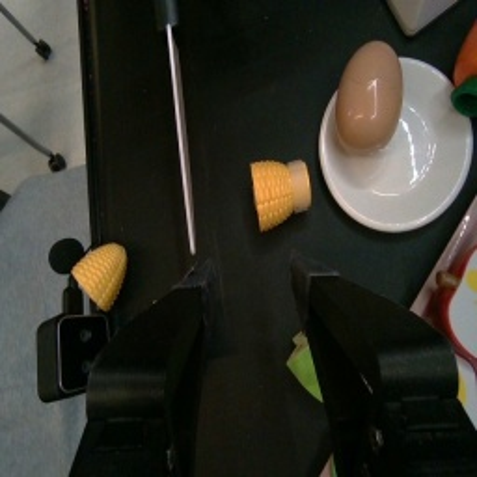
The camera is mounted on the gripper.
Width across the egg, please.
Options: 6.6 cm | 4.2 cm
4.2 cm
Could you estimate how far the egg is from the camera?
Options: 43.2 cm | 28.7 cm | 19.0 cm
19.0 cm
